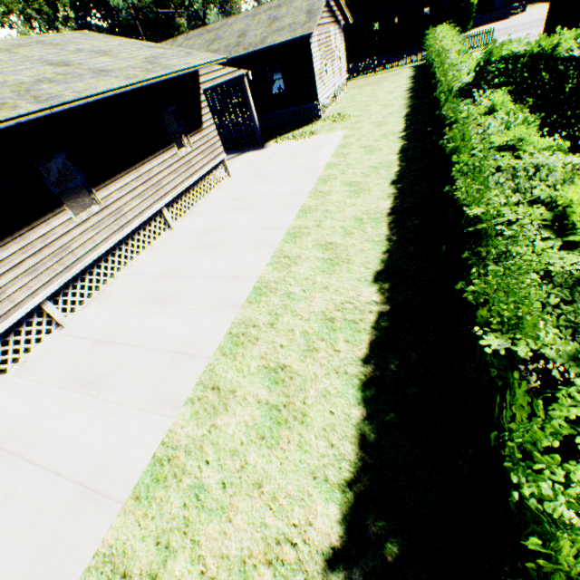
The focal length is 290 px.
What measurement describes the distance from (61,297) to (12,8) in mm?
51201

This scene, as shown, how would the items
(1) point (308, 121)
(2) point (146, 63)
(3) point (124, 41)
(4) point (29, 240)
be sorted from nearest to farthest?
(4) point (29, 240), (2) point (146, 63), (3) point (124, 41), (1) point (308, 121)

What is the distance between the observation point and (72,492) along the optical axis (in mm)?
4418

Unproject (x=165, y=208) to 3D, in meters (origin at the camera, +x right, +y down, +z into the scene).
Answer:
(-4.64, -3.02, 10.80)

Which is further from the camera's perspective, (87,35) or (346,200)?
(87,35)

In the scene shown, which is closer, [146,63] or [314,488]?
[314,488]

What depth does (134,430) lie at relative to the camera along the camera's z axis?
4984mm

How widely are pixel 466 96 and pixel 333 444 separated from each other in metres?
9.50

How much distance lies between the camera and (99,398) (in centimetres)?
570

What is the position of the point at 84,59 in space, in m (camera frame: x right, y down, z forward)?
(-6.59, -7.41, 9.31)

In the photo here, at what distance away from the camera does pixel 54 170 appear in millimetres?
16172

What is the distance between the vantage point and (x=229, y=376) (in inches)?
211

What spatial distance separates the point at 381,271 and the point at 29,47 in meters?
13.7

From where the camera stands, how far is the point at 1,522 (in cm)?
433

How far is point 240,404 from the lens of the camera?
4883 mm

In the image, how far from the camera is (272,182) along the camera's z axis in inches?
497

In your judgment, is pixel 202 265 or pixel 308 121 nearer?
pixel 202 265

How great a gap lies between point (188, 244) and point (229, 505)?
317 inches

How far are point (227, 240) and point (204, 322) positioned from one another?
3651 millimetres

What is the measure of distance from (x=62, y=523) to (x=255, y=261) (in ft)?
20.3

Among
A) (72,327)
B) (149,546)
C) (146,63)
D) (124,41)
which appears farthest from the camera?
(124,41)

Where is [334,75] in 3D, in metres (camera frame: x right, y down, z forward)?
(3.41, -16.31, 22.06)

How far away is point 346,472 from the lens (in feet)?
12.4
